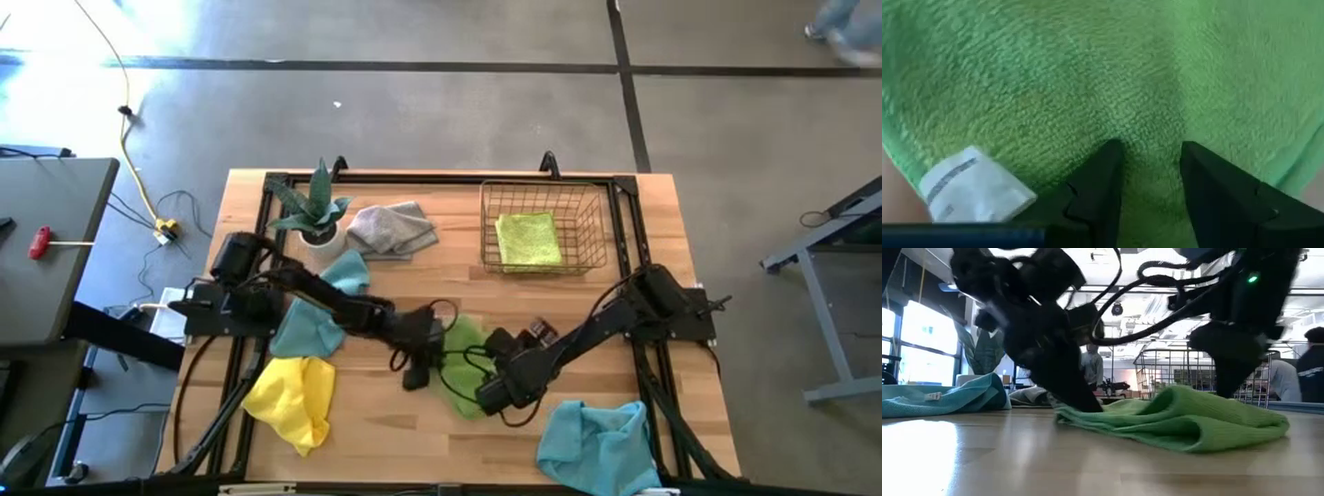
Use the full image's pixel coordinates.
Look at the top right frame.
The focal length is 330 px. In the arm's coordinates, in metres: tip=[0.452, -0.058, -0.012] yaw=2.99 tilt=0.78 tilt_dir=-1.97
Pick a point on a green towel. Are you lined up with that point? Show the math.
Green towel: pixel (1134, 47)
Going straight down, the gripper lands at: (1155, 157)
Error right in the picture ~ -0.007 m
Error up in the picture ~ 0.042 m
Picture right, in the arm's axes = (cos(yaw), sin(yaw)) = (cos(2.99), sin(2.99)) = (-0.989, 0.151)
Picture up, in the arm's axes = (-sin(yaw), cos(yaw)) = (-0.151, -0.989)
Move = error right * picture right + error up * picture up = -0.007 * (-0.989, 0.151) + 0.042 * (-0.151, -0.989) = (0.001, -0.043) m
Target = tip + move = (0.452, -0.058) + (0.001, -0.043) = (0.453, -0.101) m
Length of the move = sqrt(0.001**2 + (-0.043)**2) = 0.043 m
Lined up (within 0.02 m)? 0.043 >= 0.02, so no
